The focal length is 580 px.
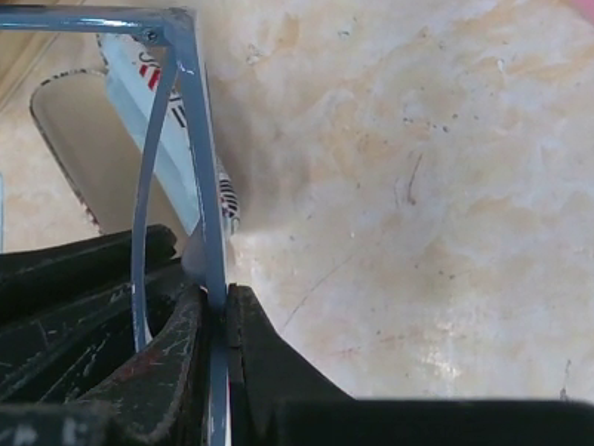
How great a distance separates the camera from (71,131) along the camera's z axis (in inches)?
14.20

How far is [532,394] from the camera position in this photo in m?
0.296

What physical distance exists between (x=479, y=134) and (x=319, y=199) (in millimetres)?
92

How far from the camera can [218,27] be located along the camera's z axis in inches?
14.04

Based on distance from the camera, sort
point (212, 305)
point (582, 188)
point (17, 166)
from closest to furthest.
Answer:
point (212, 305) → point (582, 188) → point (17, 166)

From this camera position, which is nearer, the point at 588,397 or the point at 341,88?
the point at 588,397

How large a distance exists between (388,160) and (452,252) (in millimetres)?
58

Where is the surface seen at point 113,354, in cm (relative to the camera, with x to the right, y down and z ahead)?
(-4.6, 3.3, 14.2)

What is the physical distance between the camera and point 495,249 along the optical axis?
29.9 cm

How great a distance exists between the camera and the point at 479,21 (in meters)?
0.296

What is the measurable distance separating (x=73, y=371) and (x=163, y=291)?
31 mm

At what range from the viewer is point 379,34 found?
316mm

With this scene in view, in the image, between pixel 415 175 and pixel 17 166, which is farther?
pixel 17 166

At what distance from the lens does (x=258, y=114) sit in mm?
349

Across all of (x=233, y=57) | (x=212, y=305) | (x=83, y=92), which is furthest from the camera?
(x=83, y=92)

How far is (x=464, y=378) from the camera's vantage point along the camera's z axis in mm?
309

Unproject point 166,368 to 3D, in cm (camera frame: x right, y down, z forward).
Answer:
(-2.0, 2.2, 8.8)

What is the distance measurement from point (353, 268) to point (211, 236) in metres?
0.220

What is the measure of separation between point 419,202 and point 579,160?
0.249 feet

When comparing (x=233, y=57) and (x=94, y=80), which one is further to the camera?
(x=94, y=80)

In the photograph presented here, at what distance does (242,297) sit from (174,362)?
0.131ft

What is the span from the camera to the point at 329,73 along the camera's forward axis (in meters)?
0.329

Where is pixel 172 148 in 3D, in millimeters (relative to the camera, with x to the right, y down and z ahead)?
(-75, -45, 344)
